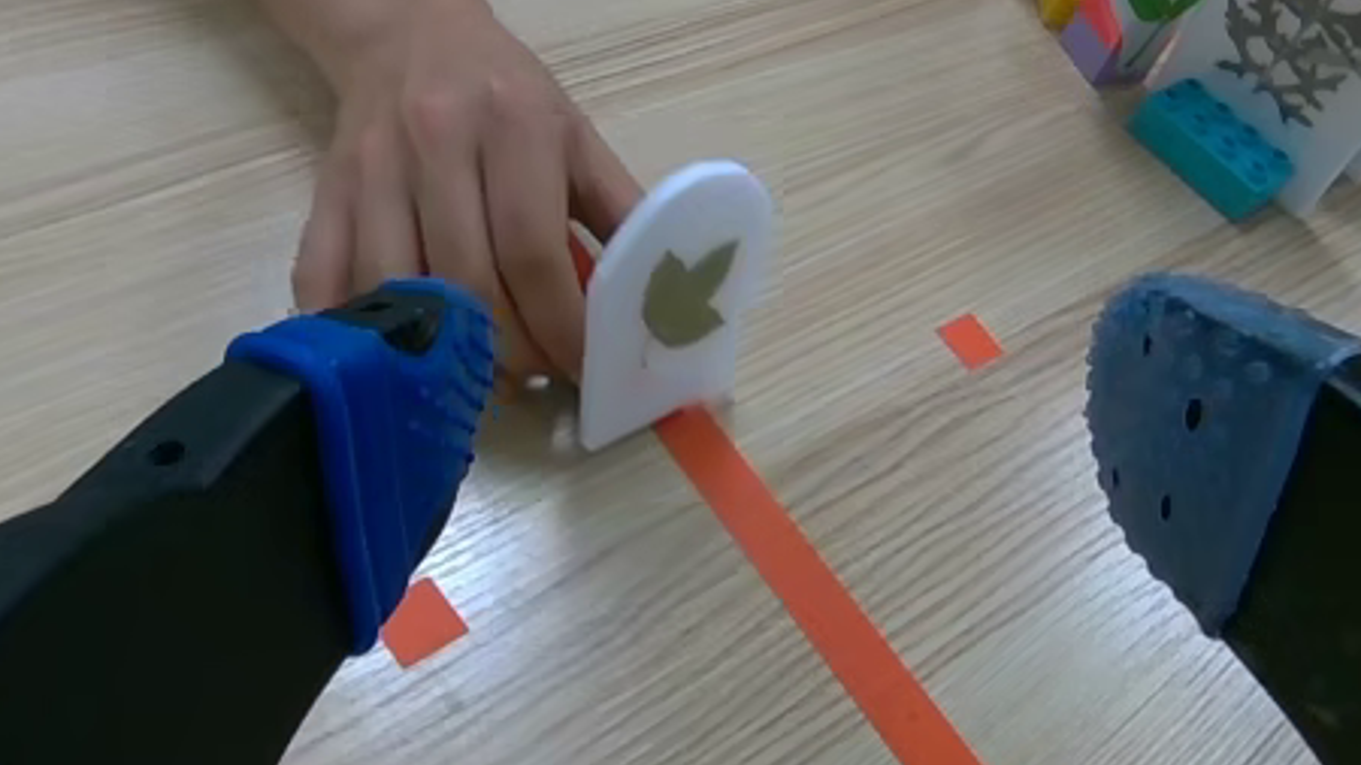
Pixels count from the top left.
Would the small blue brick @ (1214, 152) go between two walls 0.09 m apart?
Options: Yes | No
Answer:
Yes
